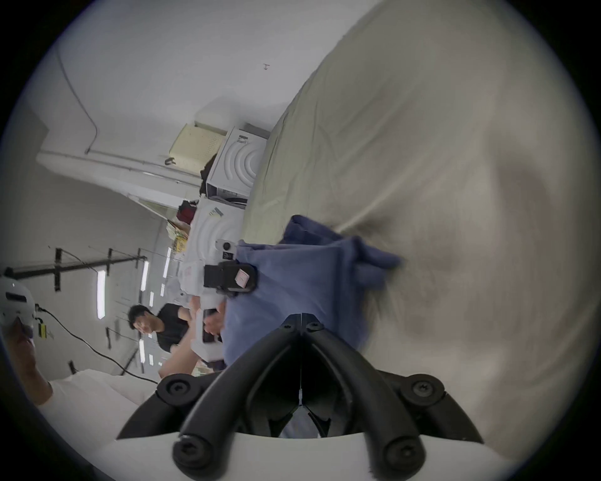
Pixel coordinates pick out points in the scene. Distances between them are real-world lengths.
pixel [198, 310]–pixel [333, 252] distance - 28.4 cm
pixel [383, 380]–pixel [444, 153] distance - 14.3 cm
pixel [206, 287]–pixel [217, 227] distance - 99.8 cm
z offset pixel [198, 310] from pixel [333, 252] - 13.5 cm
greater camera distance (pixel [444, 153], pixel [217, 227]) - pixel [217, 227]
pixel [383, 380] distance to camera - 4.5 cm
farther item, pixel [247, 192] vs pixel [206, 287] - pixel [247, 192]
